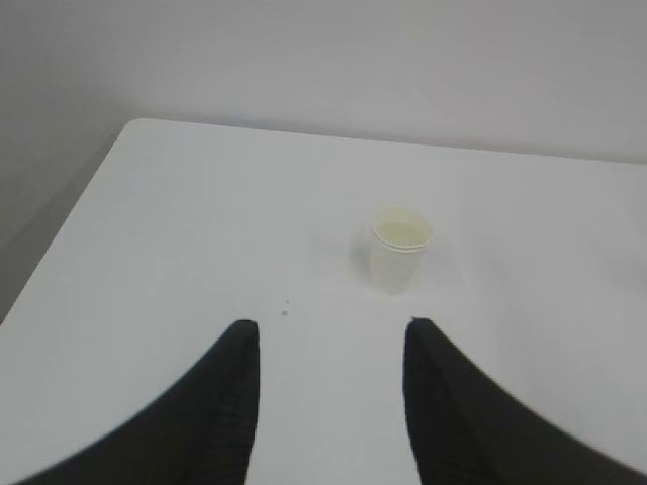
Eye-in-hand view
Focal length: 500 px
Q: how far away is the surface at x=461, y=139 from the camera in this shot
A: about 850 mm
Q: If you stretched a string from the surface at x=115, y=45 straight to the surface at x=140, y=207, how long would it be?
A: about 272 mm
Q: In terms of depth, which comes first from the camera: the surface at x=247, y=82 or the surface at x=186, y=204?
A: the surface at x=186, y=204
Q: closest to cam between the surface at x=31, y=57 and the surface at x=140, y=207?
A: the surface at x=140, y=207
